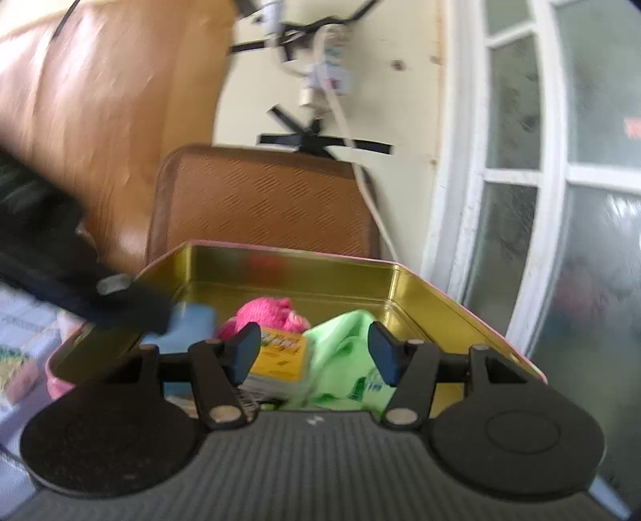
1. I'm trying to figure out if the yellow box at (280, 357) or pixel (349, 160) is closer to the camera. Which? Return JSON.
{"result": "yellow box at (280, 357)"}
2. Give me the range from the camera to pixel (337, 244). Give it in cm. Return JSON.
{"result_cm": 47.1}
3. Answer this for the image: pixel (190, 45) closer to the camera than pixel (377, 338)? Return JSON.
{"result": false}
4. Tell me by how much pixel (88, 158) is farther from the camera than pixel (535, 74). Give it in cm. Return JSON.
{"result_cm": 10.6}
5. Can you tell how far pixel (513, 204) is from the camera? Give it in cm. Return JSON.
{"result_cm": 39.2}
